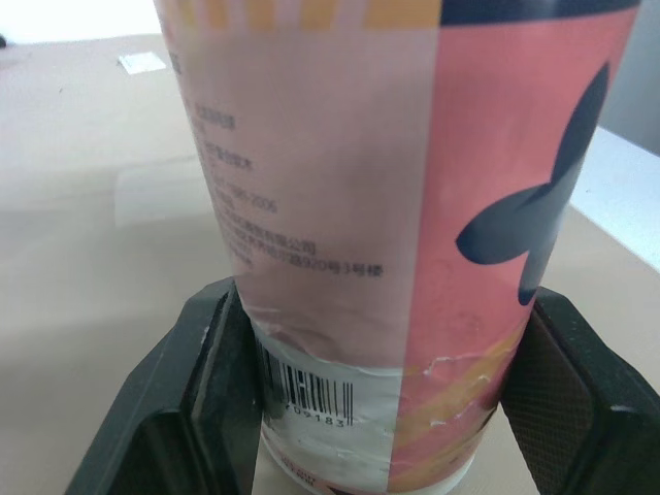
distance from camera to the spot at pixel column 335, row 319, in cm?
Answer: approx. 5.6 cm
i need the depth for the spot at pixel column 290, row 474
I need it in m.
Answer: approx. 0.086 m
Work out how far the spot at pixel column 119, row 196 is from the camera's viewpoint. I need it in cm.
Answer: approx. 21.3 cm
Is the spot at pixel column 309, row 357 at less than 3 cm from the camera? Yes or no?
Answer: no
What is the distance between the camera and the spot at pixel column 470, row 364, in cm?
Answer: approx. 6.1 cm
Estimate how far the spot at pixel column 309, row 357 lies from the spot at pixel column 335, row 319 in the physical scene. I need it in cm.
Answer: approx. 0.9 cm
